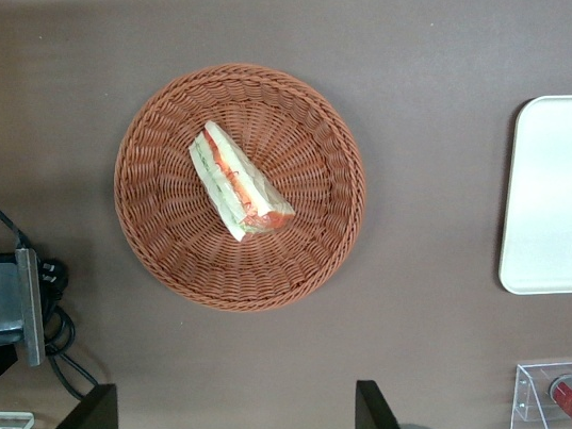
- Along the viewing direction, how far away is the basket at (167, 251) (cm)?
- The camera is 52.5 cm from the basket at (167, 251).
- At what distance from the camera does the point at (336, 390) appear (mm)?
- I'd say 611 mm.
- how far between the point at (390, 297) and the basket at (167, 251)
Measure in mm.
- Close to 309 mm.
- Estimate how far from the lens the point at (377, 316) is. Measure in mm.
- Close to 582 mm.
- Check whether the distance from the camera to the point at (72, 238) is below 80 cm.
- yes
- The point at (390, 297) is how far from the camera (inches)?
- I'd estimate 22.7 in.
